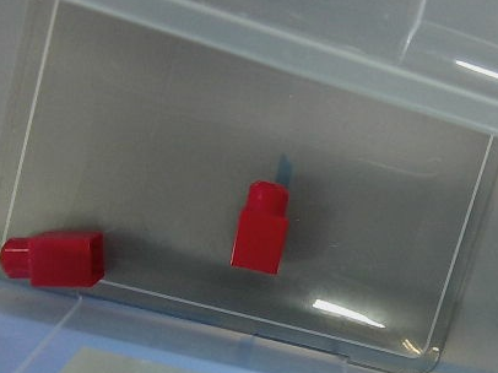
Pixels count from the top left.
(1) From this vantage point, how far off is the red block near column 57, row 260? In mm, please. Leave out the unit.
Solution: 346
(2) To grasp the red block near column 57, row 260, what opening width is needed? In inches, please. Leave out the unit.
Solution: 1.3
